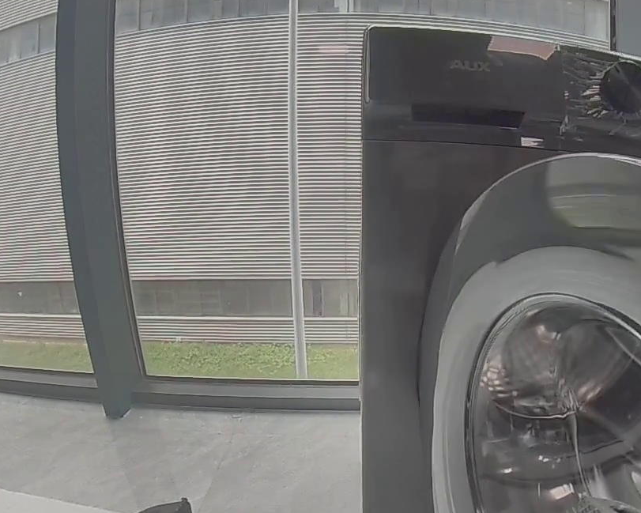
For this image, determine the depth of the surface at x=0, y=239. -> approx. 122.0 cm
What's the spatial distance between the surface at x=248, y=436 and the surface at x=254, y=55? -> approx. 99.6 cm
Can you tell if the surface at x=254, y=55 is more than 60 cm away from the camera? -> yes
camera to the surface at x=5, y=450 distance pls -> approx. 93.8 cm
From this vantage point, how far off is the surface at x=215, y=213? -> approx. 112.7 cm
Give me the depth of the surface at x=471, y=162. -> approx. 40.6 cm
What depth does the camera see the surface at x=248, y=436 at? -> approx. 103.4 cm
